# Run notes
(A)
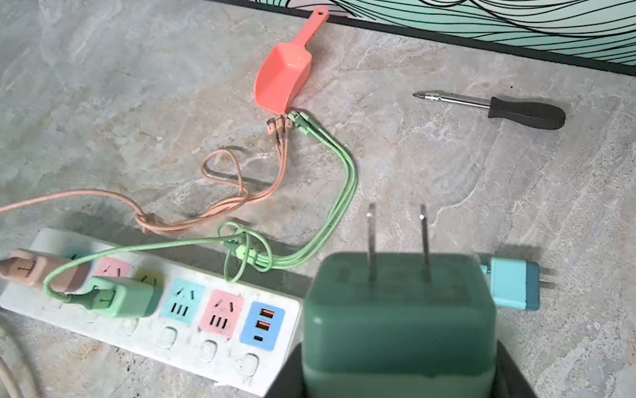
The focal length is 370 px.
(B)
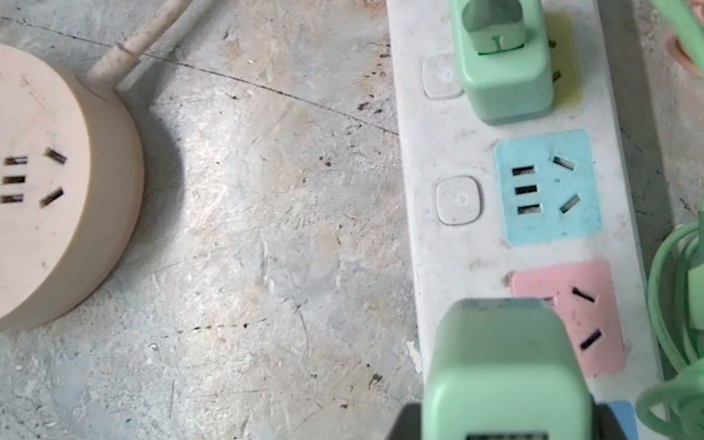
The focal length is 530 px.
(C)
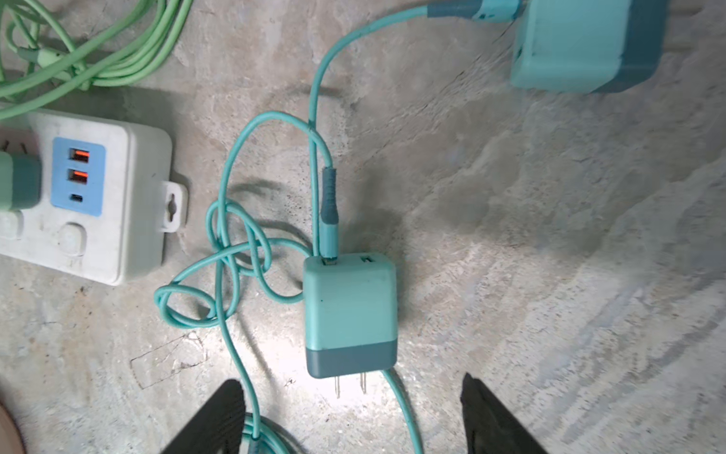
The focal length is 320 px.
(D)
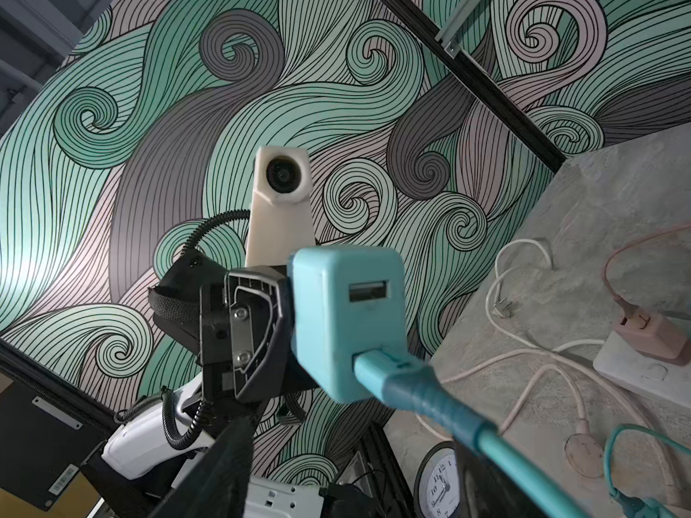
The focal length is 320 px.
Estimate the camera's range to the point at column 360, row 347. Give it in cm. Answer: 9.2 centimetres
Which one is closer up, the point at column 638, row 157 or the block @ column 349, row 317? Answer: The block @ column 349, row 317
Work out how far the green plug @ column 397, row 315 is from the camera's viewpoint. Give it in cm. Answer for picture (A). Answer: 7.3 centimetres
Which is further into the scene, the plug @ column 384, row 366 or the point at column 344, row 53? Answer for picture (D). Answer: The point at column 344, row 53
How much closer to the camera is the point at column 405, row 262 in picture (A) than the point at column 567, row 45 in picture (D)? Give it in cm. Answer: 46.6 centimetres
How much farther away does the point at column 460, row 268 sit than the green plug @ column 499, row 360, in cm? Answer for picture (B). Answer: 9.9 centimetres
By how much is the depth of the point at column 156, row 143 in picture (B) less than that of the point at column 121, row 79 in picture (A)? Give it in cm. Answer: 30.7 centimetres
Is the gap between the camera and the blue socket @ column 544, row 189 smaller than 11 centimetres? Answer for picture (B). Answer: No
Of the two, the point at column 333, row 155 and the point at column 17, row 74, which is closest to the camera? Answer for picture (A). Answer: The point at column 333, row 155
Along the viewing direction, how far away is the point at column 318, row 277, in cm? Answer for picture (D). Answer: 9.3 centimetres
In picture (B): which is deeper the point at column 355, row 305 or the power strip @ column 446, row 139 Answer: The point at column 355, row 305
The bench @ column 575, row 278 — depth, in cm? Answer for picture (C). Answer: 15.3 centimetres
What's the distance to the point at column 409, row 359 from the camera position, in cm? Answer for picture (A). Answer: 7.4 centimetres
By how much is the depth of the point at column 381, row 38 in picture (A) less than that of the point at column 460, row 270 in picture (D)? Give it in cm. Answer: 29.1 centimetres
